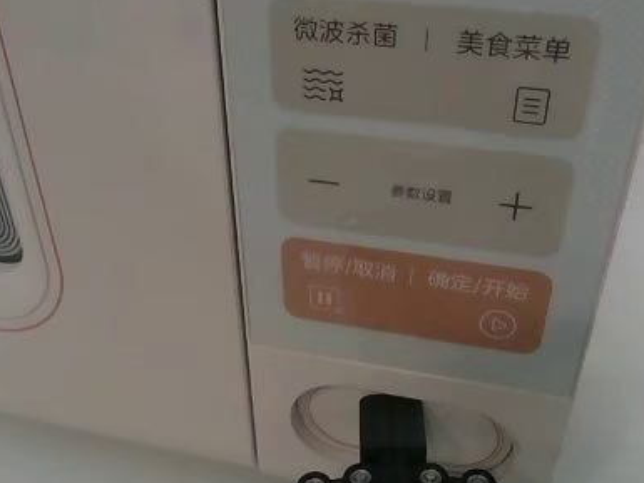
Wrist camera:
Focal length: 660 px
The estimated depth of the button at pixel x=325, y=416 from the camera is 7.2in.
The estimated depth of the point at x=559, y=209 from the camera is 4.9in.
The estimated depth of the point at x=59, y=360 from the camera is 7.7in.
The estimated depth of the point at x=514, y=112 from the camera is 4.6in.
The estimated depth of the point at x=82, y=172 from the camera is 6.1in.
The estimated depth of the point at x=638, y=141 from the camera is 4.5in.
